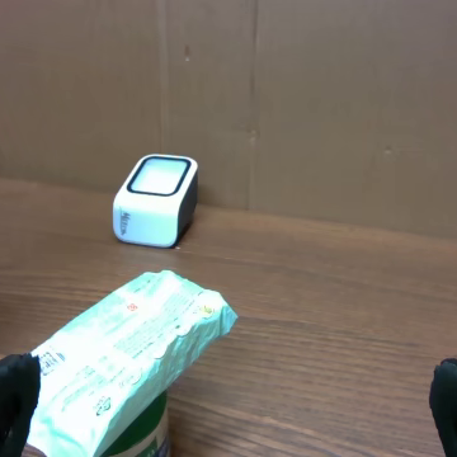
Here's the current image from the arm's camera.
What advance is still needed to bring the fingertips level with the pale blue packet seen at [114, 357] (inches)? 3.3
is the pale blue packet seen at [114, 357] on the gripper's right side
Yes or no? No
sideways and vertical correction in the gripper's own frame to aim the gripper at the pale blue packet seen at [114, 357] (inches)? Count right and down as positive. -2.3, 2.7
